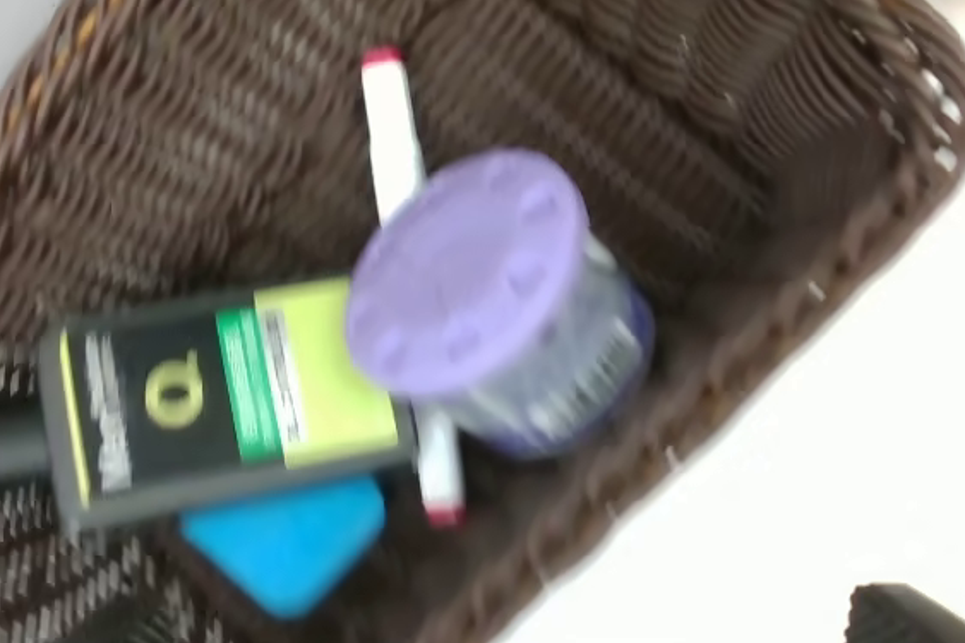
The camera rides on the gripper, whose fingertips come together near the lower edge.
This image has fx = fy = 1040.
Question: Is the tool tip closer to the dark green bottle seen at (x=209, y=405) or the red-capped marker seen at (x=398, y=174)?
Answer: The dark green bottle

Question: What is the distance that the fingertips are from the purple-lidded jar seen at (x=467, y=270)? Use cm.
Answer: About 13.7cm

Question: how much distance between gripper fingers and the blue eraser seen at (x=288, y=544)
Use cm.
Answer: About 19.3cm

